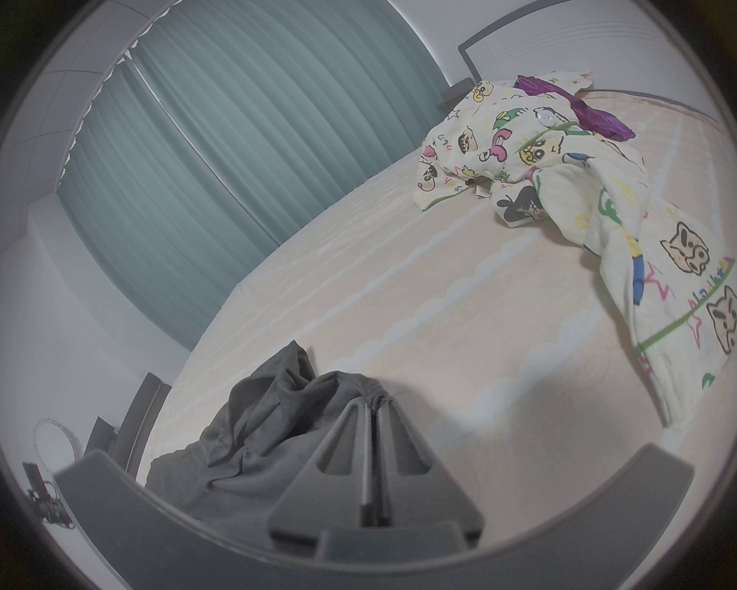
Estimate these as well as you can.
what is distance of point [203, 360] to the camera
(in inches) 17.7 inches
what is distance of point [336, 167] to the camera
(in inches) 46.2 inches
what is distance of point [283, 297] to the camera
(in inches) 14.1 inches
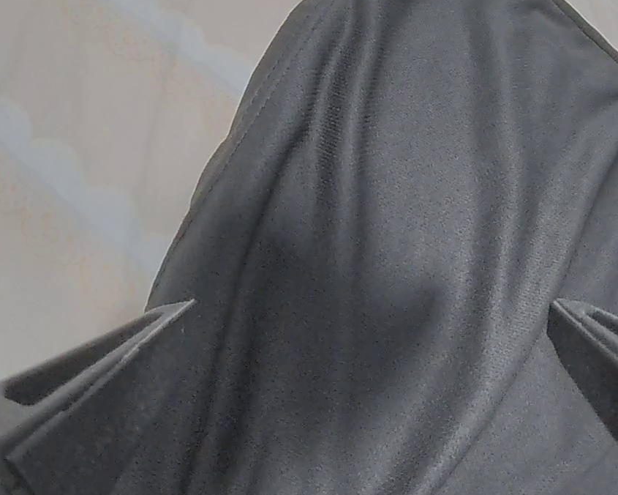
what is distance of point [488, 164] to the camera
(in inches) 6.7 inches
what is distance of point [594, 76] to the camera
(in inches) 7.9 inches
what is distance of point [600, 391] to the camera
(in inches) 2.7 inches
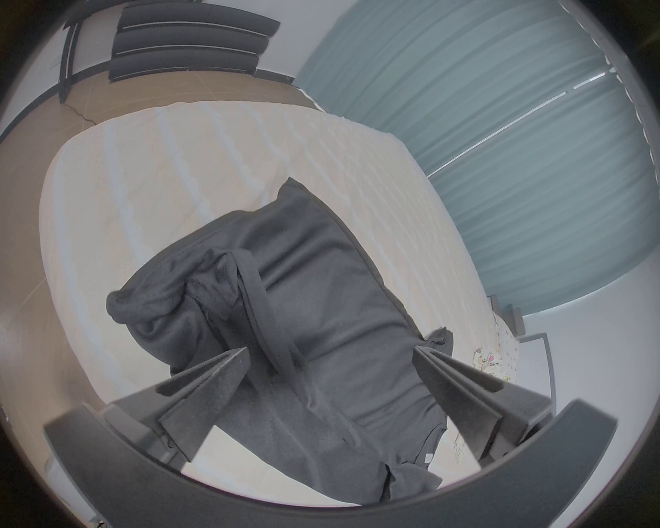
what is distance of point [341, 198] to the camera
(in inches) 12.4 inches
what is distance of point [215, 292] to the camera
(in inches) 5.7 inches
what is distance of point [304, 296] to the camera
(in inches) 7.7 inches
